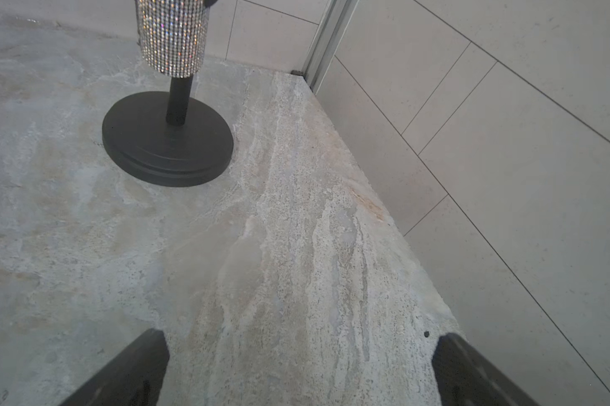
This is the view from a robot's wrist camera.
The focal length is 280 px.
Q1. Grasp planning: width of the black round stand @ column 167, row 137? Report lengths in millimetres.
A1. It measures about 110 mm.

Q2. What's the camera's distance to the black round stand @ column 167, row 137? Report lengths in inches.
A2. Depth: 10 in.

